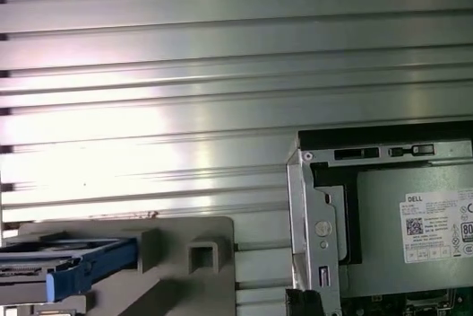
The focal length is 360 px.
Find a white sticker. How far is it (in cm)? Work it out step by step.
Position in the image: (468, 222)
Edges: (458, 190), (465, 257)
Size in the image = sqrt((465 - 458)^2 + (257 - 190)^2) = 67 px
Physical size ≈ 4.1 cm
Distance from the camera = focal length * physical size / size in the image = 360 * 4.1 / 67 = 22.0 cm
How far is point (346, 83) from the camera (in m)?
0.383
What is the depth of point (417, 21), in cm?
38.9
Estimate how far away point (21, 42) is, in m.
0.372
